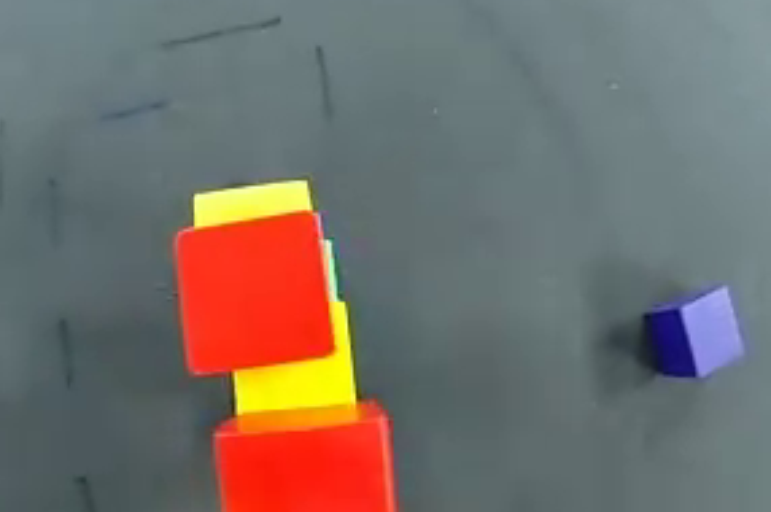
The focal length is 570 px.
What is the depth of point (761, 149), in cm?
22.5
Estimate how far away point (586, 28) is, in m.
0.235
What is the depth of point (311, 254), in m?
0.113
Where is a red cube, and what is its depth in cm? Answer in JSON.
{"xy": [305, 499], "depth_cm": 9.6}
